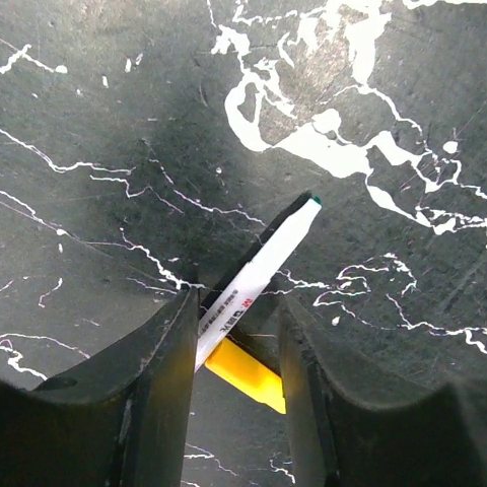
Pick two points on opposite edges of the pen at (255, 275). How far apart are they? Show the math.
Physical span ~ 6.5 cm
Edges: (197, 346), (317, 200)
Span in pixels = sqrt((317 - 197)**2 + (346 - 200)**2) = 189 px
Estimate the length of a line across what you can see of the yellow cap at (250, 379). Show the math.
Physical span ~ 1.2 cm
Edges: (242, 391), (262, 364)
Span in pixels = sqrt((262 - 242)**2 + (391 - 364)**2) = 34 px
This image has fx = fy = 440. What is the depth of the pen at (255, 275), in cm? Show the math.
Distance from the camera = focal length * physical span / span in pixels = 440 * 6.5 / 189 = 15.1 cm
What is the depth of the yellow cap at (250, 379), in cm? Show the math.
Distance from the camera = focal length * physical span / span in pixels = 440 * 1.2 / 34 = 15.5 cm
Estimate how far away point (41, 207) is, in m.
0.131
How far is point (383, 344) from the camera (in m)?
0.172
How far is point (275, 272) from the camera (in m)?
0.152
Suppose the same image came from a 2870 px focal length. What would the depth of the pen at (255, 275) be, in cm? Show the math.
Distance from the camera = focal length * physical span / span in pixels = 2870 * 6.5 / 189 = 98.7 cm
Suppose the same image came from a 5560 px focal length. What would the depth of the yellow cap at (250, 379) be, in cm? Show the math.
Distance from the camera = focal length * physical span / span in pixels = 5560 * 1.2 / 34 = 196.2 cm
